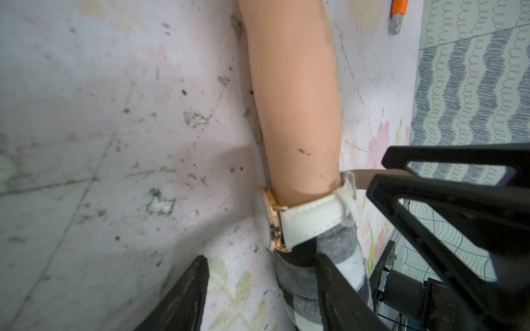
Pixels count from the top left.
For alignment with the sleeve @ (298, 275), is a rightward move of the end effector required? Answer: Yes.
